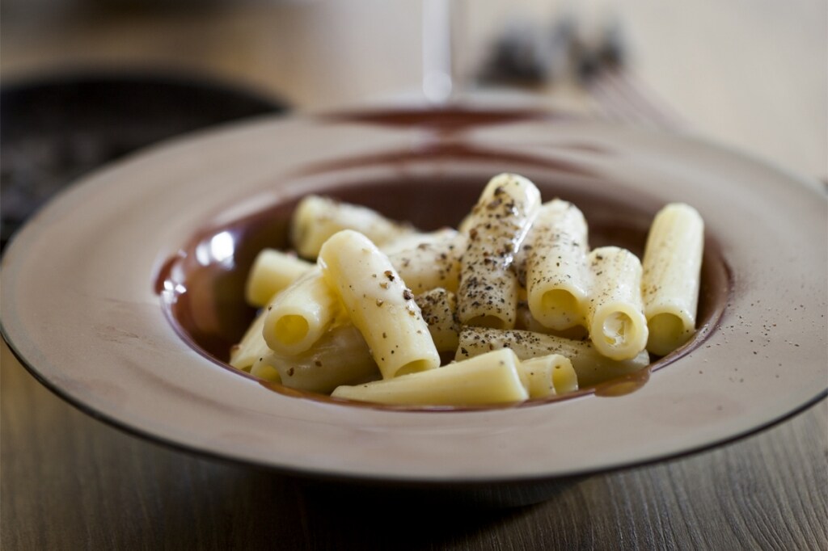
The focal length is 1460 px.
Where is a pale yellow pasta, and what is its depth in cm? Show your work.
Pixel: (449, 384)
Endpoints: (333, 395), (520, 377)
Apparent span = √((520 - 333)² + (395 - 377)²) = 188 px
True span ≈ 5.2 cm
Depth = focal length × true span / apparent span = 1460 × 5.2 / 188 = 40.4 cm
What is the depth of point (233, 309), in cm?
49.9
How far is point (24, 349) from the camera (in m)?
0.413
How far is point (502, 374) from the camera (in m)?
0.400
